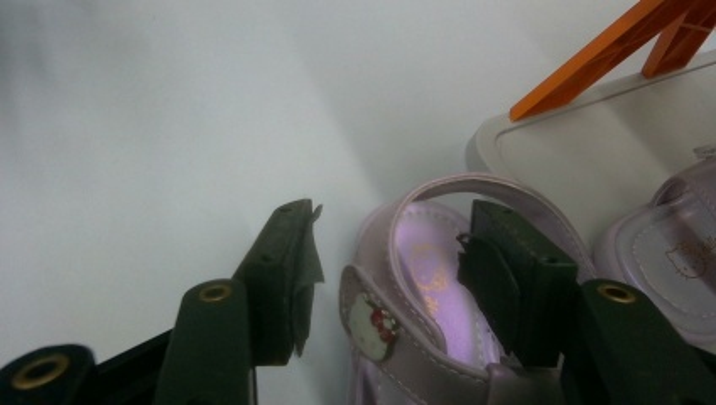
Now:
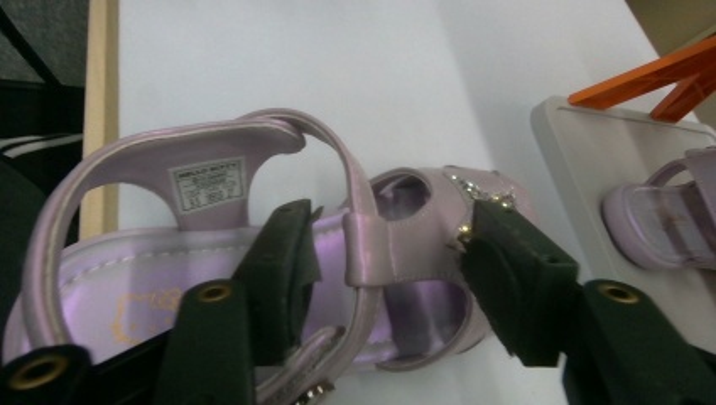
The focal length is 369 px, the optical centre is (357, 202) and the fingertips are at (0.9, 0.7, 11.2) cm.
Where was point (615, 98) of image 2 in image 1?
[577, 87]
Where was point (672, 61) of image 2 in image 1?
[633, 22]
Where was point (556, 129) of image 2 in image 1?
[500, 170]
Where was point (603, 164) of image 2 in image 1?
[590, 185]
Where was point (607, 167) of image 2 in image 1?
[597, 187]
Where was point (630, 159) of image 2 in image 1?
[628, 154]
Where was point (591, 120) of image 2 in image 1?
[554, 125]
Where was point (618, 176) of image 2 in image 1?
[618, 194]
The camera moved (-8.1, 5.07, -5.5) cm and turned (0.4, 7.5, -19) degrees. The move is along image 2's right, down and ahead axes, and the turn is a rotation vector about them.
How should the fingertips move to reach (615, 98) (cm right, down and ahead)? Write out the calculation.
Same point in image 1: (577, 87)
Lens distortion: small
Corrected for the turn = (577, 87) rotated by (-0.4, -7.5, 19) degrees = (539, 162)
Parallax in x = 539 - 615 = -76 px
Pixels from centre = 539 - 357 = 182 px
Depth = (focal length · move right - pixels from centre · move ahead) / parallax = (369 · (-8.1) - 182 · (-5.5)) / (-76) = (-2988.9 - (-1001)) / (-76) = -1987.9 / (-76) = 26.2 cm
Right of the camera ≈ 18.6 cm
Down from the camera ≈ -7.5 cm
From the fingertips = (right, down, depth) - fingertips = (18.6, -7.5, 26.2) - (0.9, 0.7, 11.2) = (17.7, -8.2, 15.0) cm
Between the fingers? no
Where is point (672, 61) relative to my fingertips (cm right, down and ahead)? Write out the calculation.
Same point in image 1: (633, 22)
Lens distortion: small
Corrected for the turn = (633, 22) rotated by (-0.4, -7.5, 19) degrees = (602, 124)
Parallax in x = 602 - 672 = -70 px
Pixels from centre = 602 - 357 = 245 px
Depth = (focal length · move right - pixels from centre · move ahead) / parallax = (369 · (-8.1) - 245 · (-5.5)) / (-70) = (-2988.9 - (-1347.5)) / (-70) = -1641.4 / (-70) = 23.4 cm
Right of the camera ≈ 20.2 cm
Down from the camera ≈ -9.0 cm
From the fingertips = (right, down, depth) - fingertips = (20.2, -9.0, 23.4) - (0.9, 0.7, 11.2) = (19.3, -9.7, 12.2) cm
Between the fingers? no
